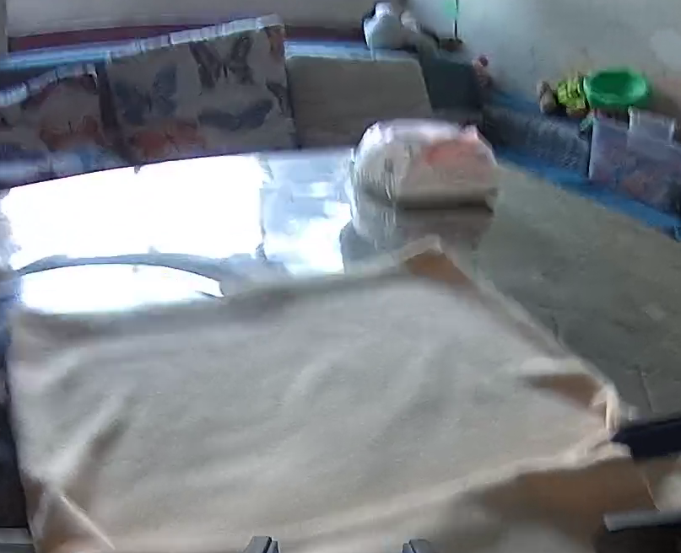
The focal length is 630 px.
Question: Give a pixel on a cream garment, and its distance along the optical axis in centimeters.
Answer: (304, 399), 28.2 cm

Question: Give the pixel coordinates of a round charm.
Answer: Not found.

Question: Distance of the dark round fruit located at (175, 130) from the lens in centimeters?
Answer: Not in frame.

